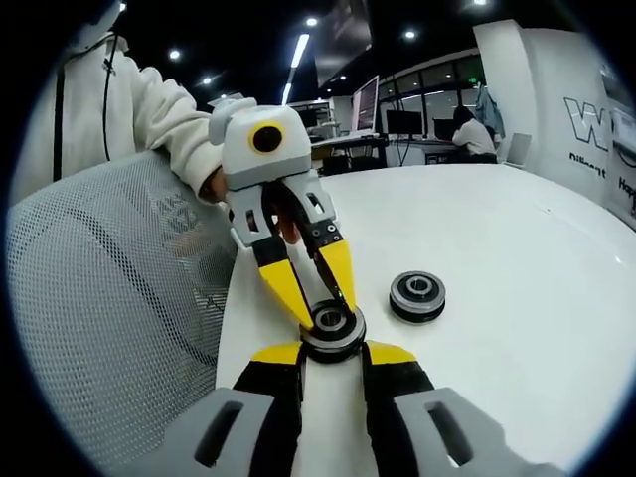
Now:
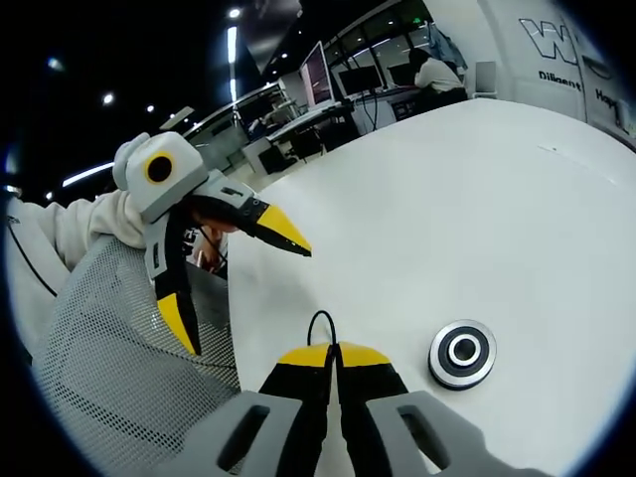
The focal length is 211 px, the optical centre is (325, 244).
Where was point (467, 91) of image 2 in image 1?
[498, 159]
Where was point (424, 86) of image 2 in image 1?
[460, 145]
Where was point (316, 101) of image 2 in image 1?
[358, 128]
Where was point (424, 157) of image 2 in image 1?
[431, 192]
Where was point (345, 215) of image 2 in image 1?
[354, 211]
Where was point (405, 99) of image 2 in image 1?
[440, 152]
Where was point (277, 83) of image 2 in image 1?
[328, 102]
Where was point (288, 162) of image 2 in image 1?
hidden
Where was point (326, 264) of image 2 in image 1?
hidden
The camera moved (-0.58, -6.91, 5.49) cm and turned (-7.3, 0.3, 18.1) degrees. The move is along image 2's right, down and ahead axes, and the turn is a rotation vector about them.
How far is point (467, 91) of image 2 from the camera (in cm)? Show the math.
In image 1: (498, 159)
Lens distortion: too large to triangulate
Depth ≈ 125.5 cm
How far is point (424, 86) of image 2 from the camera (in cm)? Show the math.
In image 1: (460, 145)
Lens distortion: too large to triangulate
Depth ≈ 140.6 cm
